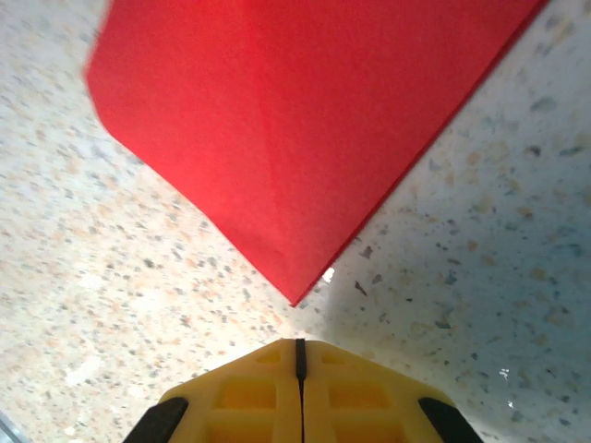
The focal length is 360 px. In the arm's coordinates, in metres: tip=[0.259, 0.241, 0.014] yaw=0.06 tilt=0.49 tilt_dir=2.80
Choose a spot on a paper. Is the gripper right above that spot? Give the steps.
Paper: pixel (287, 121)
Where the gripper would land: (319, 337)
Gap right in the image: about -0.007 m
Gap up in the image: about 0.060 m
Image right, in the arm's axes = (cos(yaw), sin(yaw)) = (cos(0.06), sin(0.06)) = (0.998, 0.060)
Image up, in the arm's axes = (-sin(yaw), cos(yaw)) = (-0.060, 0.998)
Move = gap right * image right + gap up * image up = -0.007 * (0.998, 0.060) + 0.060 * (-0.060, 0.998) = (-0.011, 0.059) m
Goal = tip + move = (0.259, 0.241) + (-0.011, 0.059) = (0.248, 0.300) m
Length of the move = sqrt((-0.011)^2 + 0.059^2) = 0.060 m
Lined up (within 0.02 m)? 0.060 >= 0.02, so no
